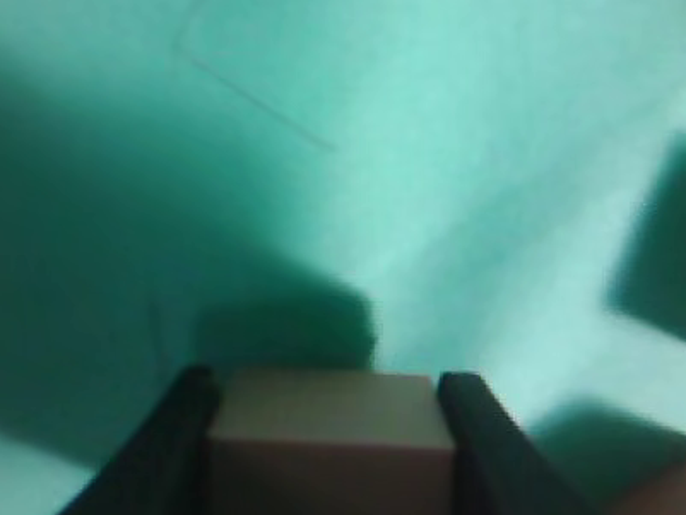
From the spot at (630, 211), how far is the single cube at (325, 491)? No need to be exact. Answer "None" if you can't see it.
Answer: 7 cm
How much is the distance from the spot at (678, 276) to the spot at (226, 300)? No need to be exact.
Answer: 7 cm
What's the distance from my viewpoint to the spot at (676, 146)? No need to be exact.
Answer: 13 cm
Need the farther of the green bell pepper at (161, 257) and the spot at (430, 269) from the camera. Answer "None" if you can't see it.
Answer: None
